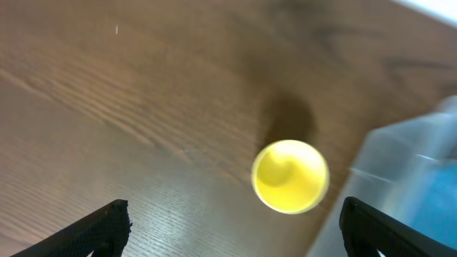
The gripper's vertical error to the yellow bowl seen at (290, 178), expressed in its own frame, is 130 mm down.
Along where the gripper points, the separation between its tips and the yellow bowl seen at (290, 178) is 185 mm.
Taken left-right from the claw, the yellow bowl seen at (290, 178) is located 84 mm to the right.
